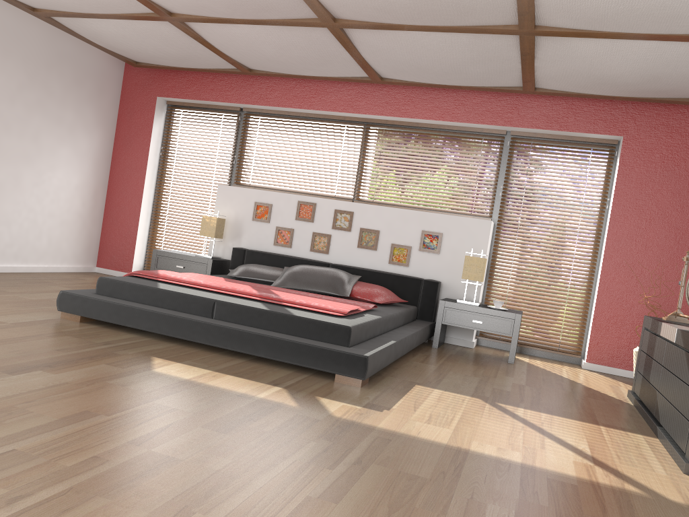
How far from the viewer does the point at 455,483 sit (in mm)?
2165

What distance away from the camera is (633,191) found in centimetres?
527

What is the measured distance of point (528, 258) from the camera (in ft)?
18.7

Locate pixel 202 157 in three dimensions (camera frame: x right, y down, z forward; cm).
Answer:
(-161, -114, 678)

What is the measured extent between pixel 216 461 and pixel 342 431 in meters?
0.68

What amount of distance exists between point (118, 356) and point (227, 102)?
3966 millimetres

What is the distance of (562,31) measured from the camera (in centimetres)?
387

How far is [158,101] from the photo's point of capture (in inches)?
269

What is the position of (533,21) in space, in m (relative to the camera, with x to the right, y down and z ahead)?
(1.20, -1.50, 3.79)

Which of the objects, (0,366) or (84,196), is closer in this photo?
(0,366)

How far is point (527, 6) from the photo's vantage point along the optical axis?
141 inches

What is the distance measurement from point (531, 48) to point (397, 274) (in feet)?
7.58

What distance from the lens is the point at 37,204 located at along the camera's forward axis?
19.8 ft

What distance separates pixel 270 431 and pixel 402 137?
4.32 meters

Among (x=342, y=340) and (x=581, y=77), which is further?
(x=581, y=77)

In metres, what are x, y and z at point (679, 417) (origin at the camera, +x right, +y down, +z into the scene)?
(1.67, 0.79, 2.98)

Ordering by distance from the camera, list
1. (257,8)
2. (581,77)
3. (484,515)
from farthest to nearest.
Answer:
1. (581,77)
2. (257,8)
3. (484,515)

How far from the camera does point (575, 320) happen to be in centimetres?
561

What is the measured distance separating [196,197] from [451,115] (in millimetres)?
3036

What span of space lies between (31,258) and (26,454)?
15.8 feet

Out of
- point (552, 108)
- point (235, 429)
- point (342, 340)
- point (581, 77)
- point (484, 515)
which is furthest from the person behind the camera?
point (552, 108)

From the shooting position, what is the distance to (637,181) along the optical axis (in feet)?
17.3

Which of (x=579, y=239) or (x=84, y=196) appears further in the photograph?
(x=84, y=196)
